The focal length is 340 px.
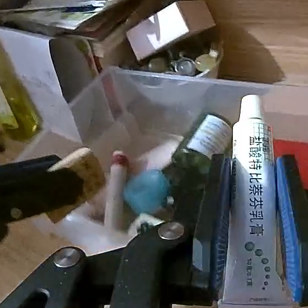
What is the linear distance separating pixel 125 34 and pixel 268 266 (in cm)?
31.9

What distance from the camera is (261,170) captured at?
11.2cm

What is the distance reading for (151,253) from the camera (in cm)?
7.9

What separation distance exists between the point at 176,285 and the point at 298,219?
0.118 ft

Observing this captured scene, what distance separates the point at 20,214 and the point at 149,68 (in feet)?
0.78

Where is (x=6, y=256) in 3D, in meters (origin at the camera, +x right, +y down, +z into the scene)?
(-0.148, 0.104, 0.300)

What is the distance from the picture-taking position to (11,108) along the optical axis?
39.7 cm

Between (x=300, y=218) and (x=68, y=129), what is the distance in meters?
0.25

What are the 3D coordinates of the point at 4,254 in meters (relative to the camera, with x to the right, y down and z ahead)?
(-0.151, 0.103, 0.302)

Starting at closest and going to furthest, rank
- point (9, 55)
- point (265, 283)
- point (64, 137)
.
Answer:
point (265, 283)
point (64, 137)
point (9, 55)

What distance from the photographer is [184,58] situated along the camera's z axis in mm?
339

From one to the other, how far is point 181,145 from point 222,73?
170 millimetres

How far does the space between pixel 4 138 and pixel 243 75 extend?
1.089 ft

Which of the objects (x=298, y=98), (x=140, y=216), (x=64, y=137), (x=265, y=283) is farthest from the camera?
(x=64, y=137)

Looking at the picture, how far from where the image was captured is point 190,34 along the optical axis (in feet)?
1.06

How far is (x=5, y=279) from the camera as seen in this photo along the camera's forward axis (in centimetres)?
28.0

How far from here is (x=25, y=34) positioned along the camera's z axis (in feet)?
1.04

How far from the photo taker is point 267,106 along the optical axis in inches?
10.37

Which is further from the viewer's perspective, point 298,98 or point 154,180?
point 154,180

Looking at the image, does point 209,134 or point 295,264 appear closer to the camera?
point 295,264

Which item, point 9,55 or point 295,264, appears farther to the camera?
point 9,55

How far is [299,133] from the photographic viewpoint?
0.27 meters

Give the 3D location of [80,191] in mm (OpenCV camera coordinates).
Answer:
(-37, 19, 167)
